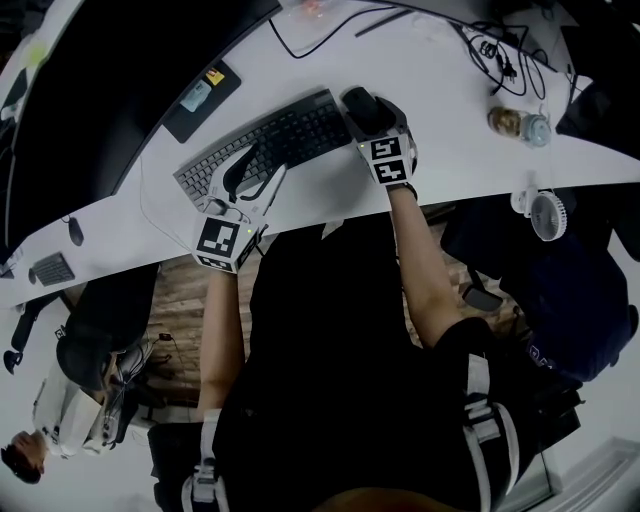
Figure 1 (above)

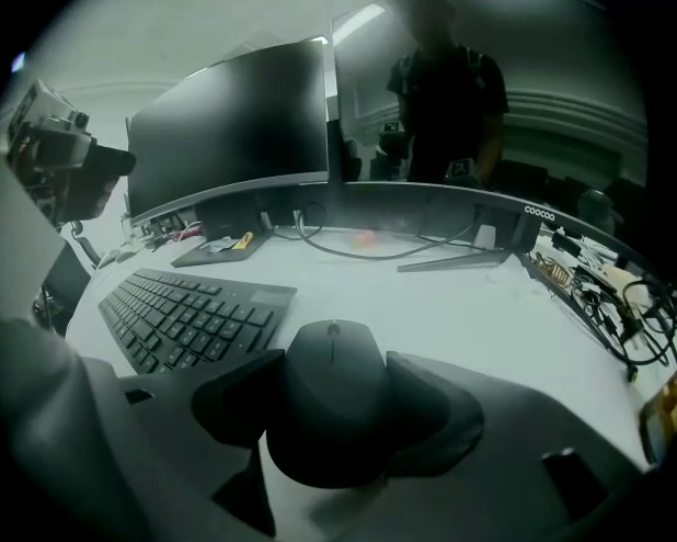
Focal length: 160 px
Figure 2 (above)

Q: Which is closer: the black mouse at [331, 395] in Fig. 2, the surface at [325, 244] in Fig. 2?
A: The black mouse at [331, 395] in Fig. 2
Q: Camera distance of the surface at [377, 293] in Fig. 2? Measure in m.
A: 0.189 meters
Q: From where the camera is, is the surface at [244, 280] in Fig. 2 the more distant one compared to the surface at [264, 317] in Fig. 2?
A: Yep
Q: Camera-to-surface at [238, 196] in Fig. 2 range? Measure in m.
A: 0.343 meters
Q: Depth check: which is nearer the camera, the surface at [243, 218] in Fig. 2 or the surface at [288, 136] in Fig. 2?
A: The surface at [288, 136] in Fig. 2
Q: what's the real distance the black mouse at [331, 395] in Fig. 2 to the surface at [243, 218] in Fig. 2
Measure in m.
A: 0.424 meters
